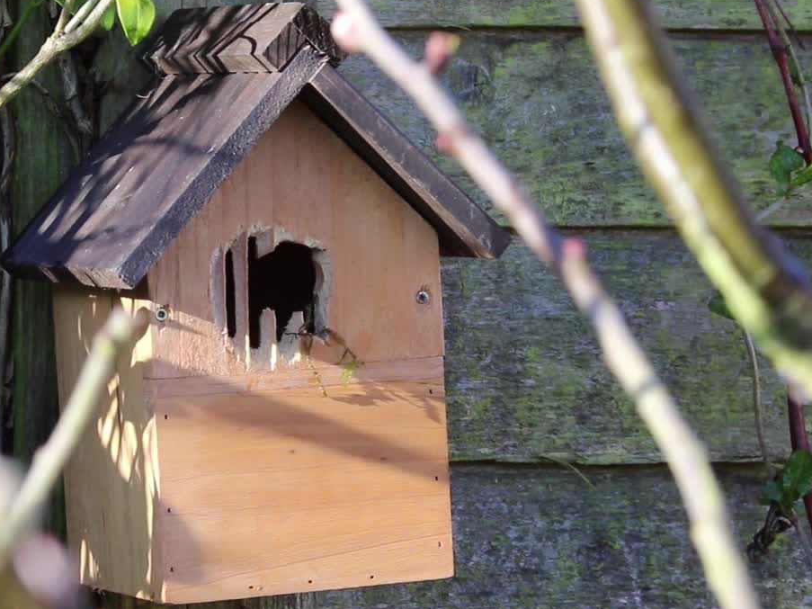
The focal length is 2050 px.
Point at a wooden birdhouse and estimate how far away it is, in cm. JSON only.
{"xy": [258, 321], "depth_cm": 101.8}
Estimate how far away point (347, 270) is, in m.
0.987
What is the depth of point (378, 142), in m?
0.959
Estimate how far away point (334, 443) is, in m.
0.982
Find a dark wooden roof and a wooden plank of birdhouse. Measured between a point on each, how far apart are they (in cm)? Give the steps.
Dark wooden roof: pixel (214, 141), depth ≈ 94.0 cm
Wooden plank of birdhouse: pixel (110, 452), depth ≈ 99.3 cm
Difference across the image ≈ 15.6 cm
Depth difference = 99.3 - 94.0 = 5.3 cm
Distance = √(difference across the image² + depth difference²) = √(15.6² + 5.3²) = 16.5 cm
